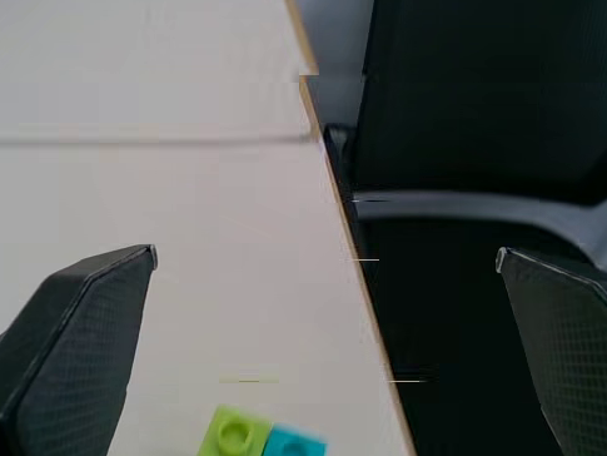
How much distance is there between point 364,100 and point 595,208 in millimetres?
508

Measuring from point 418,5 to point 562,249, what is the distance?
454 mm

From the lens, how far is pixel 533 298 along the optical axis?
0.299 feet

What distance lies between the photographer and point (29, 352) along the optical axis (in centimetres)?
6.1

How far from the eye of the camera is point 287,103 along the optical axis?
11.92 inches

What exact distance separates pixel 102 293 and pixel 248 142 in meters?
0.202

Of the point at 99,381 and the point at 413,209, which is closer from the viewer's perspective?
the point at 99,381

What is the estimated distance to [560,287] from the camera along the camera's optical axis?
0.081 m

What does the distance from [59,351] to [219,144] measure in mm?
212

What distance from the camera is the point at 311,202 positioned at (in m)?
0.237

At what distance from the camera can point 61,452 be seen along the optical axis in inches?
2.51

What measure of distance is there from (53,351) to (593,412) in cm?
7.5

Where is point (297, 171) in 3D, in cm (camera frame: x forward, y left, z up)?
(25.5, 0.3, 2.9)

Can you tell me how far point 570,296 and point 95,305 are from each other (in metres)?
0.073

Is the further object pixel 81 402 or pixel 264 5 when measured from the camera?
pixel 264 5

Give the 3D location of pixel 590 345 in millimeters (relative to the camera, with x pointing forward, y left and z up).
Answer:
(72, -42, -17)

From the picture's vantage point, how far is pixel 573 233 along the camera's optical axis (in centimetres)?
83.2

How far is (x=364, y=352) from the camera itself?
17.5 cm

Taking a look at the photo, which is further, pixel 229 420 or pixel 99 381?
pixel 229 420

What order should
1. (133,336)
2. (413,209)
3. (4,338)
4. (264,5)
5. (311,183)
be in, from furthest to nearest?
1. (413,209)
2. (264,5)
3. (311,183)
4. (133,336)
5. (4,338)

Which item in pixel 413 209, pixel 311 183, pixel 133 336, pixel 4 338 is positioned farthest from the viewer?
pixel 413 209

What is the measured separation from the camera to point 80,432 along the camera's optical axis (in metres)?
0.068

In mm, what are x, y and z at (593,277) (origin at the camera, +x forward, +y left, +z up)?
(76, -45, -8)
